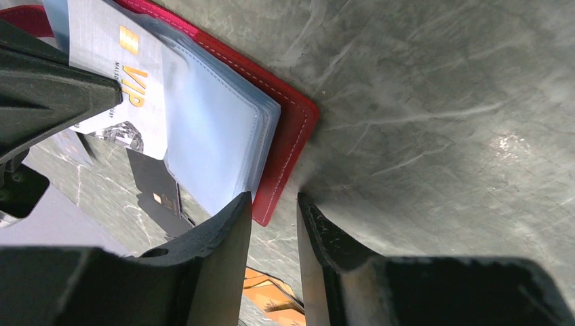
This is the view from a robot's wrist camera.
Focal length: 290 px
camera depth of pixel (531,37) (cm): 6
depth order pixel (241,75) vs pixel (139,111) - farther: pixel (139,111)
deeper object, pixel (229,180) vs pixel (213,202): pixel (213,202)
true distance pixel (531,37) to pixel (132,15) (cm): 14
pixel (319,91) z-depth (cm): 10
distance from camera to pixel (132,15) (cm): 12
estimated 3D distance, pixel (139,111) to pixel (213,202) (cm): 6
